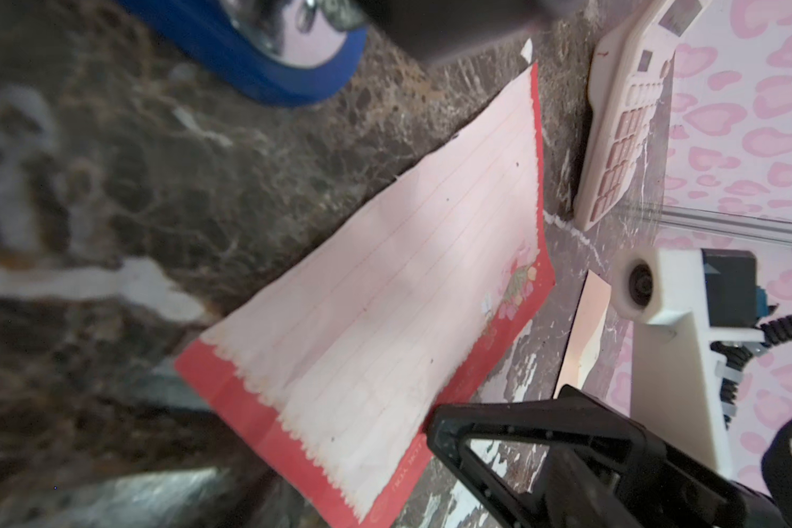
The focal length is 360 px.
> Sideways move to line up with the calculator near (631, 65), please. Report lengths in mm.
115 mm right
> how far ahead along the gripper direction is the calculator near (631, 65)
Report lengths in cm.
15.6 cm
